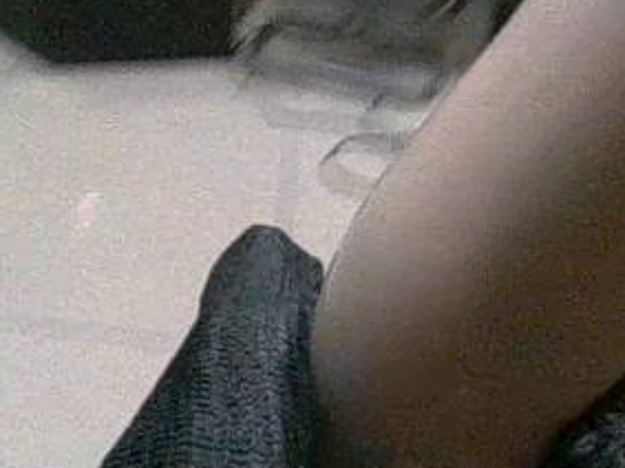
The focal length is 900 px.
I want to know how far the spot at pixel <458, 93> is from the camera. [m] 0.065
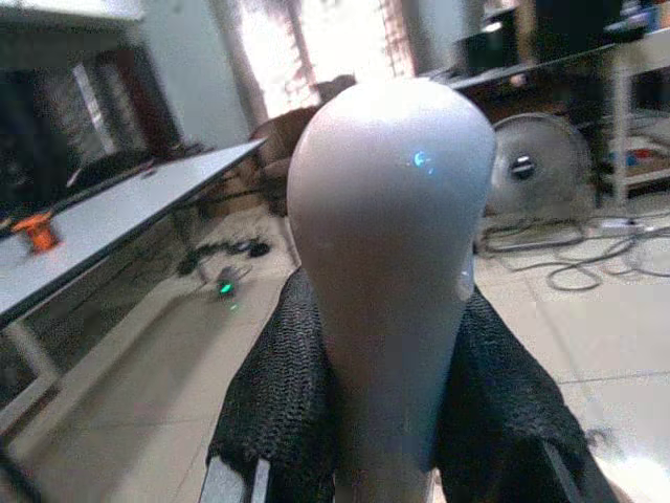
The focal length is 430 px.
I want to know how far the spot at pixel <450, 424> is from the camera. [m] 0.068
